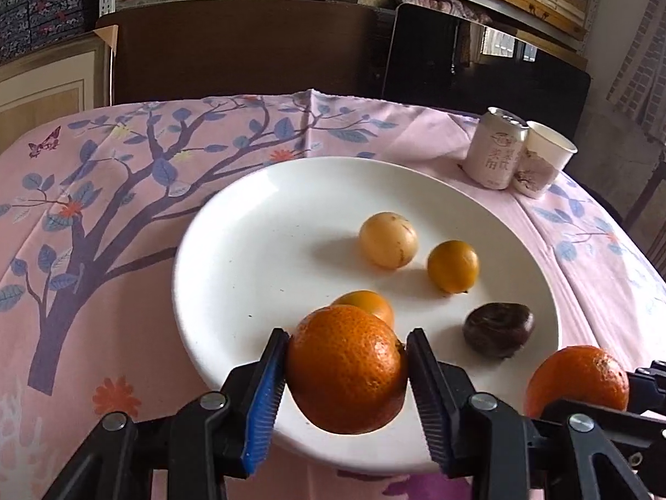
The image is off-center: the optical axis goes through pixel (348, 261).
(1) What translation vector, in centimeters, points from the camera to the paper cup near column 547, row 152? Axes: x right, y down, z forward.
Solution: (23.9, -12.2, 33.8)
